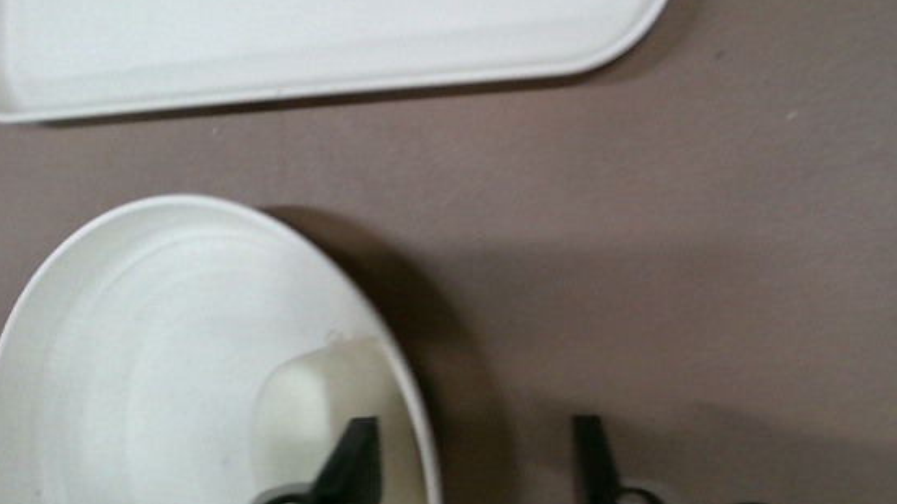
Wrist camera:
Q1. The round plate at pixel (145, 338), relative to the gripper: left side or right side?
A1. left

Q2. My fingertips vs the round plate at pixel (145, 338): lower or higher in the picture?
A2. lower

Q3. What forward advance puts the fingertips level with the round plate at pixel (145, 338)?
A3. 8.8 centimeters

